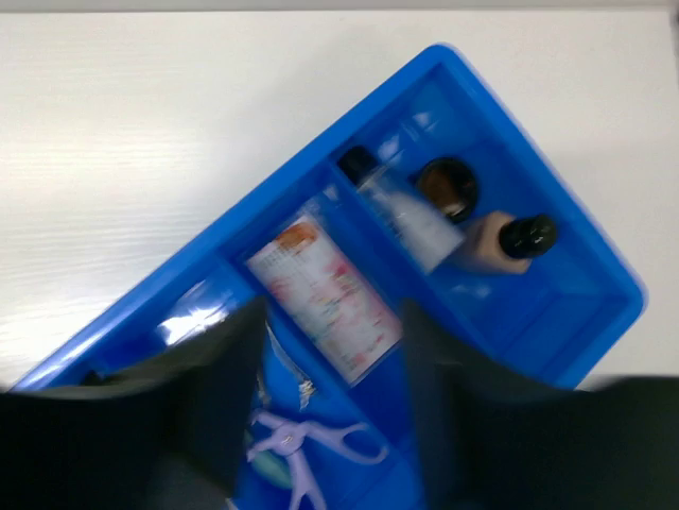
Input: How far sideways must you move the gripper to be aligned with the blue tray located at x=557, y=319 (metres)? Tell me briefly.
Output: For the blue tray located at x=557, y=319: 0.148 m right.
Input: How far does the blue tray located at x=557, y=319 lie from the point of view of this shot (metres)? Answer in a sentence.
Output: That's 0.283 m.
